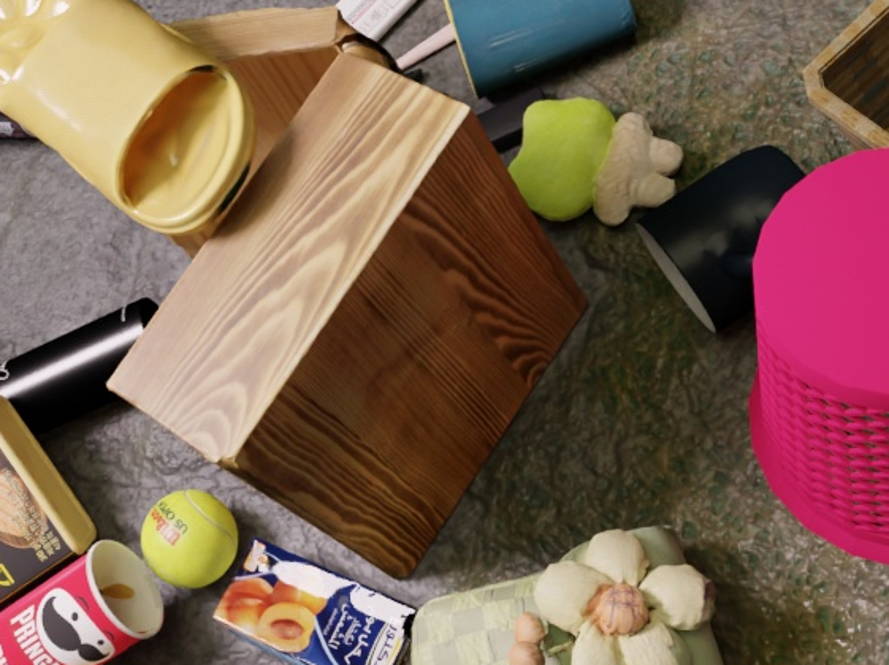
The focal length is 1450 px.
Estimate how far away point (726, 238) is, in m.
0.841
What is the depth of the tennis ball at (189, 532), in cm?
98.2
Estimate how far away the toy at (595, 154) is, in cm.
98.5
